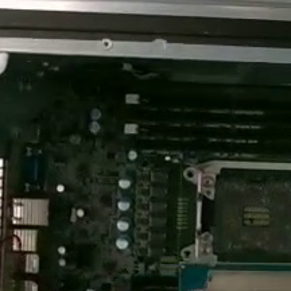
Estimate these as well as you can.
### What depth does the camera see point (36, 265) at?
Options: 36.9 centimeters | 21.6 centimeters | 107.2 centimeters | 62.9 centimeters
36.9 centimeters

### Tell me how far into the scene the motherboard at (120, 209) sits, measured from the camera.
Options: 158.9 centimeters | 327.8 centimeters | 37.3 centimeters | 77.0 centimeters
37.3 centimeters

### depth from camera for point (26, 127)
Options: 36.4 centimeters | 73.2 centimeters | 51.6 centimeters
36.4 centimeters

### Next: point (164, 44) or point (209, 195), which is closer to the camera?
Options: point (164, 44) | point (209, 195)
point (164, 44)

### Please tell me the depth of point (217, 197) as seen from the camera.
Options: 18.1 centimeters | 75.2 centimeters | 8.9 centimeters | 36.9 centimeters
36.9 centimeters

